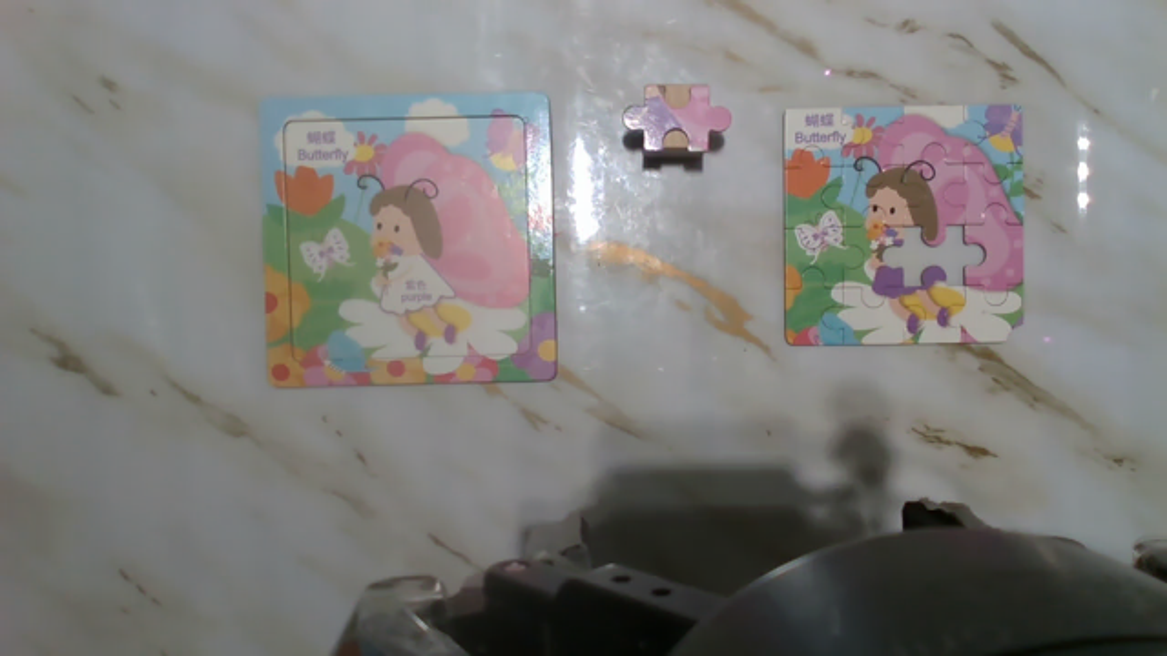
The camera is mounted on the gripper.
* **the puzzle near [905, 179] distance to camera:** 42 centimetres.
* **the puzzle near [905, 179]_width:** 12 centimetres.
